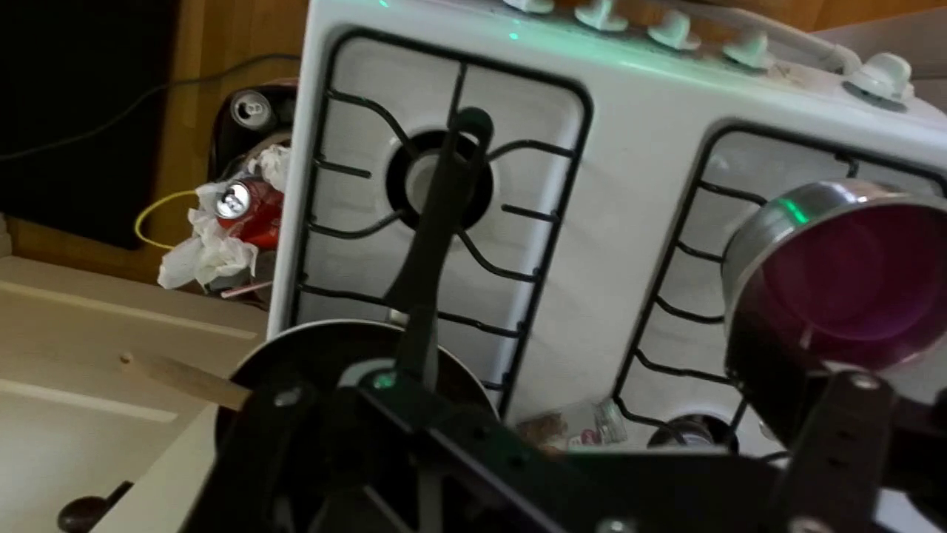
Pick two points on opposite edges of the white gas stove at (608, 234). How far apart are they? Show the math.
True size ~ 35.6 cm
Edge pixels: (587, 399), (635, 29)
Size in pixels = sqrt((635 - 587)**2 + (399 - 29)**2) = 373 px
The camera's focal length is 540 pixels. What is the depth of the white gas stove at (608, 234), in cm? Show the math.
Distance = focal length * true size / size in pixels = 540 * 35.6 / 373 = 51.5 cm
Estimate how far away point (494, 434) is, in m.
0.091
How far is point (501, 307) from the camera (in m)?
0.539
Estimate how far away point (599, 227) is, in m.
0.499
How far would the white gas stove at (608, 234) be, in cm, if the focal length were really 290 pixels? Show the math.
Distance = focal length * true size / size in pixels = 290 * 35.6 / 373 = 27.7 cm
